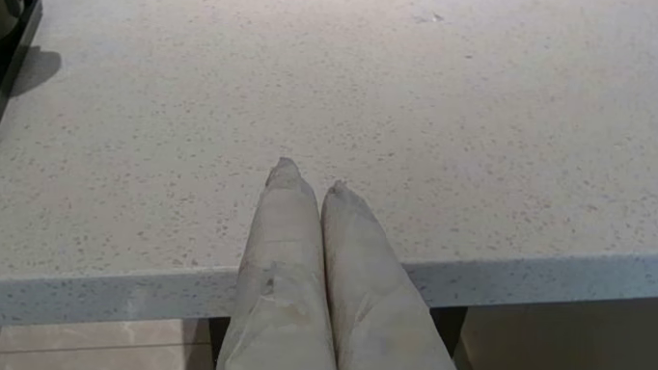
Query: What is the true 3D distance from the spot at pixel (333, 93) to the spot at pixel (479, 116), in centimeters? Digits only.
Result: 10
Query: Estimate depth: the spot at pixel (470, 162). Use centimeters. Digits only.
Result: 39
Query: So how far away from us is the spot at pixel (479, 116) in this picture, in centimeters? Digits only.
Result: 43
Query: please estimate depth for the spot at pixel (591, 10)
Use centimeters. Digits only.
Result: 57
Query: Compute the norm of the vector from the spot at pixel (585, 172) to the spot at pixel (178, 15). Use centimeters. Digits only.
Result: 35
